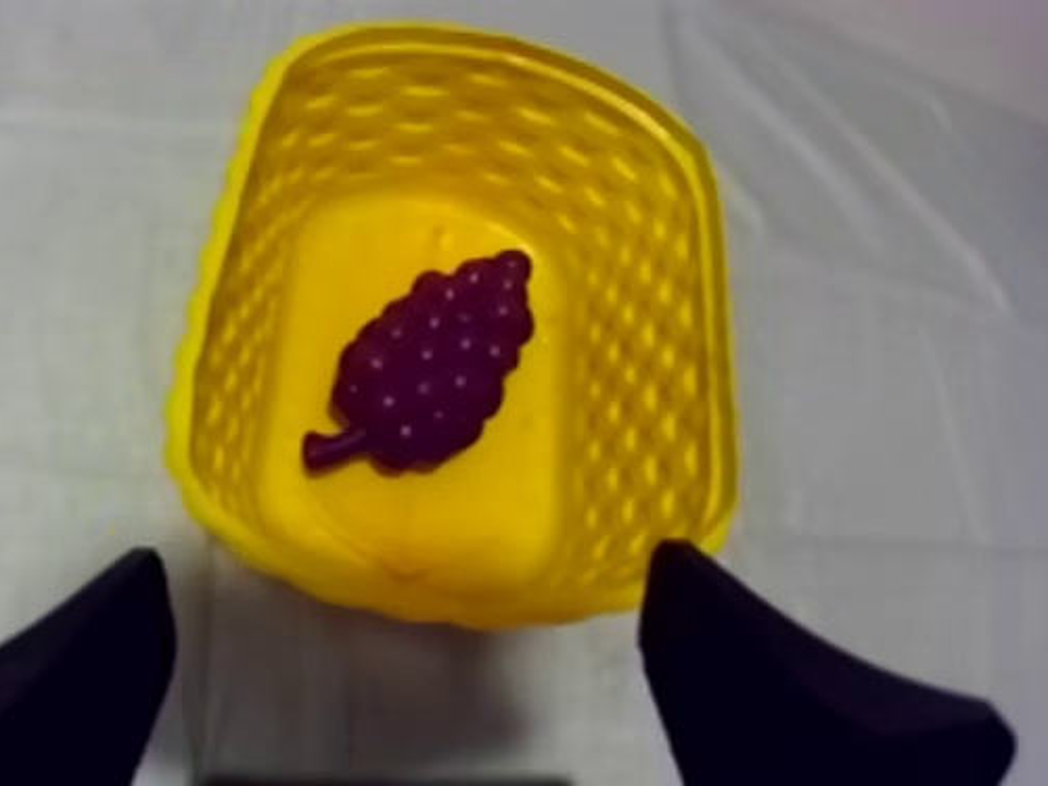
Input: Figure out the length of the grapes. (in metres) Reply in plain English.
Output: It's about 0.094 m long.
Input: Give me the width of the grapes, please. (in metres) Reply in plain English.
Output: Probably around 0.063 m.
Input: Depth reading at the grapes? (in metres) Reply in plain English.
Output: 0.313 m, roughly.
